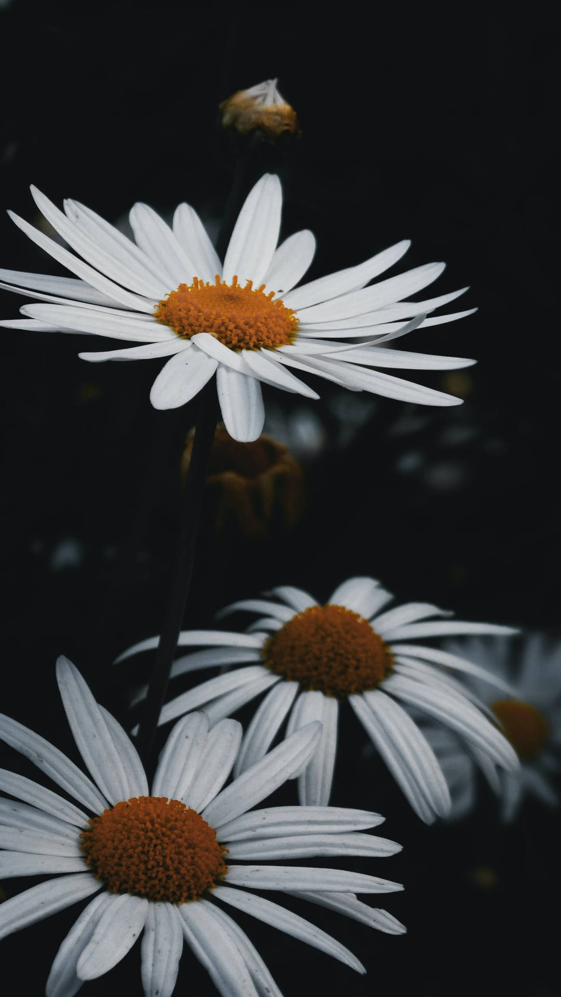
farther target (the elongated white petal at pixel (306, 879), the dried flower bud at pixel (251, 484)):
dried flower bud
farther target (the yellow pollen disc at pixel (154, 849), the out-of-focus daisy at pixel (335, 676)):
out-of-focus daisy
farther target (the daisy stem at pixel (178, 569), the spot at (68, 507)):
spot at (68, 507)
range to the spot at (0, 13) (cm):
30.7
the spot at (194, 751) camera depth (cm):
18.9
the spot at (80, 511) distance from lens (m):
0.272
